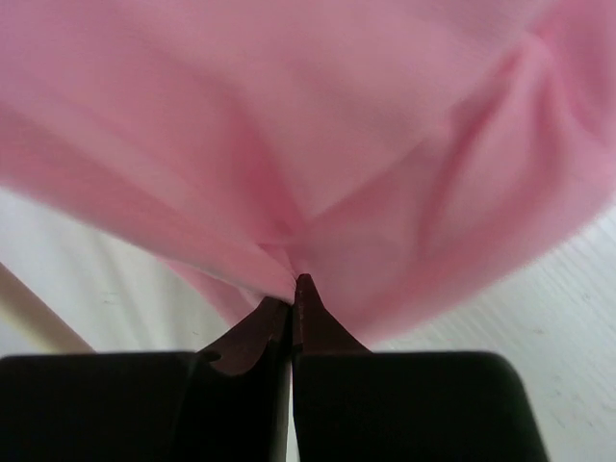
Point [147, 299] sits 0.18 m from the camera.
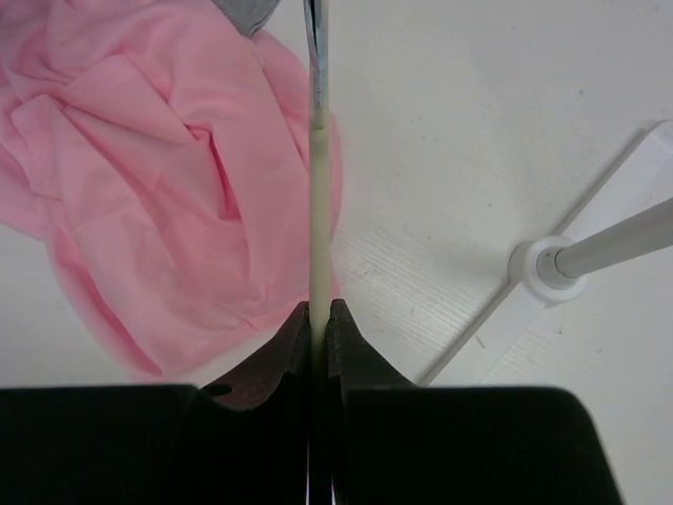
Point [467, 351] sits 0.32 m from the camera.
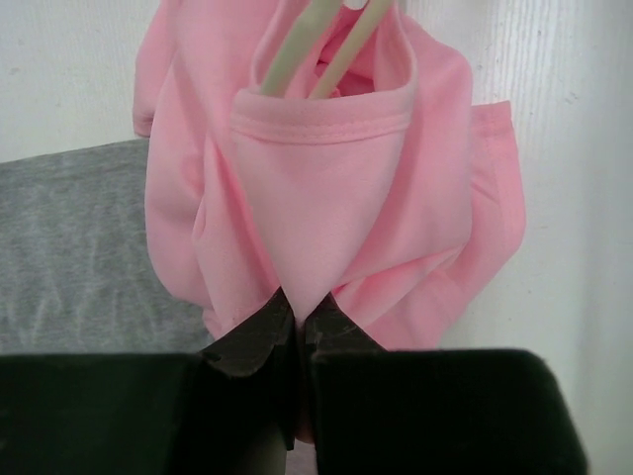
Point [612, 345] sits 0.29 m from the camera.
